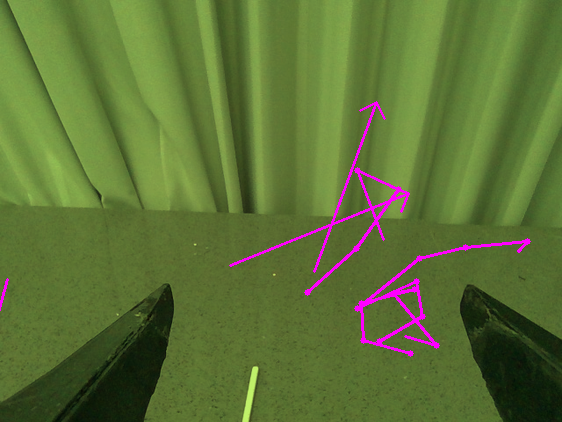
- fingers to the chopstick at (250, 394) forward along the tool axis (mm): 148
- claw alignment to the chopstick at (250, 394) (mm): left by 41; down by 279
